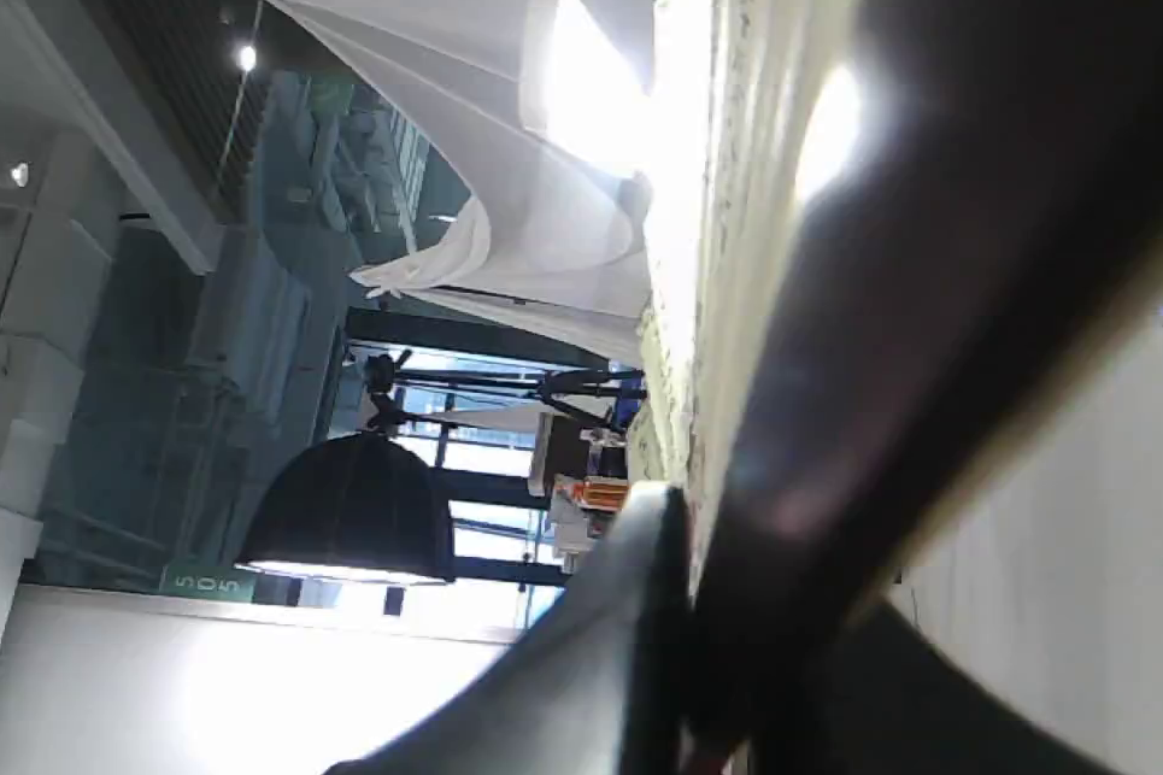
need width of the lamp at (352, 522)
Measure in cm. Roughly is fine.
68 cm
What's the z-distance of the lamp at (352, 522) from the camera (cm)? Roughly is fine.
406 cm
